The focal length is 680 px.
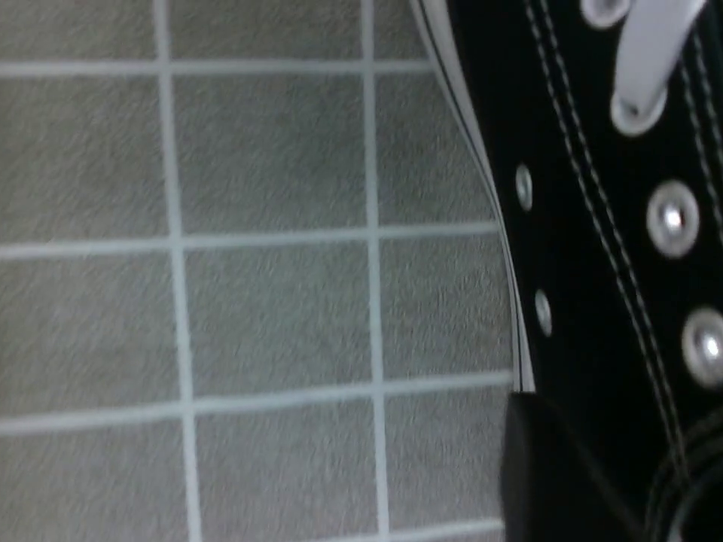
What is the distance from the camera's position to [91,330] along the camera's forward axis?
0.543ft

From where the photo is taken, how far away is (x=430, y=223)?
0.179 m

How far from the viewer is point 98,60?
160mm

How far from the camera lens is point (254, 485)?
0.178 meters

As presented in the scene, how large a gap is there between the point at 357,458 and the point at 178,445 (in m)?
0.047

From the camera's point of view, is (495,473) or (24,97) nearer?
(24,97)

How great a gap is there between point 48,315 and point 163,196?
40 mm

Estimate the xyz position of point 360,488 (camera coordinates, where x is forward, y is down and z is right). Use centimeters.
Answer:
(18.3, 5.9, 0.0)

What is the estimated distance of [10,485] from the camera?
0.544ft

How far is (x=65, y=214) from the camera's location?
0.162m

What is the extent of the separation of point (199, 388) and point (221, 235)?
3.9cm

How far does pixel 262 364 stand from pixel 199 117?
0.064 m

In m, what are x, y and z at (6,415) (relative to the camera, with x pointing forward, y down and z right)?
(0.164, 0.035, -0.086)

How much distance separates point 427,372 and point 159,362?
70 mm

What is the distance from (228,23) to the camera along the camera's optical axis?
165 millimetres

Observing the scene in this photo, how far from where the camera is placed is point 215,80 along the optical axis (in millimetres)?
165

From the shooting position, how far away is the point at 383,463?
18.4 cm

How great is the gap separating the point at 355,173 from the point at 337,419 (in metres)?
0.065

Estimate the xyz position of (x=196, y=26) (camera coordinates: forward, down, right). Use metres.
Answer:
(0.163, -0.058, -0.039)

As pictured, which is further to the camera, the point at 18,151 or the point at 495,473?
the point at 495,473
